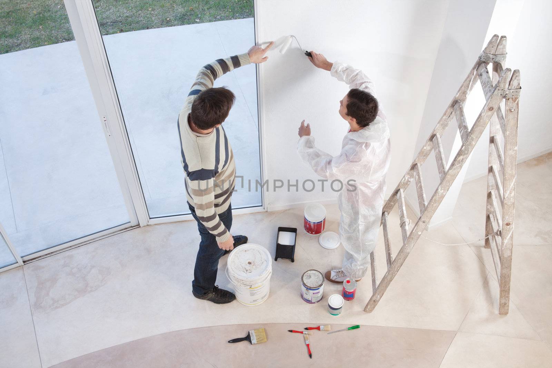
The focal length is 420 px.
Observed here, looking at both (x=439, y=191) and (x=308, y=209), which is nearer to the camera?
(x=439, y=191)

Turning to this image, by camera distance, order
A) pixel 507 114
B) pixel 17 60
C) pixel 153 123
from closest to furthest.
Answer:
1. pixel 507 114
2. pixel 17 60
3. pixel 153 123

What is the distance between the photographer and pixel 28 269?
9.88 feet

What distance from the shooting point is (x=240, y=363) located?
251 cm

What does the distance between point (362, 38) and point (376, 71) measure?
28 cm

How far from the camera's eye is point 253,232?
326cm

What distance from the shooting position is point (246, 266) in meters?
2.59

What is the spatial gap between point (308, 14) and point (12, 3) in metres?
1.59

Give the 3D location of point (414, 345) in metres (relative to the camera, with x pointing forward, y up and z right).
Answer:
(2.59, -1.00, 0.86)

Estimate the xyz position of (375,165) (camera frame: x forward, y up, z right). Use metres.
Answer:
(2.25, 0.10, 0.54)

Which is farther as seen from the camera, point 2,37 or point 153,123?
point 153,123

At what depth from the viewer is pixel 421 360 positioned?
2.52 m

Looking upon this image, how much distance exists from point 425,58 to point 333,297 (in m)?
1.71

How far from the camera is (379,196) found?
2445mm

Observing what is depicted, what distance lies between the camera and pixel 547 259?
307 cm

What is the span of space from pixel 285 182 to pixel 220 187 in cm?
105

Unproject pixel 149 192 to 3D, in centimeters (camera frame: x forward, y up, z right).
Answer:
(324, -7, -98)

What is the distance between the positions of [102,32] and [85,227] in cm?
153

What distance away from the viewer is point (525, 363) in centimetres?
251

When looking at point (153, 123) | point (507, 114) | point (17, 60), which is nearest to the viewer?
point (507, 114)

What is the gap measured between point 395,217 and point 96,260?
2.34 meters

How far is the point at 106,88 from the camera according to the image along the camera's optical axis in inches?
98.7
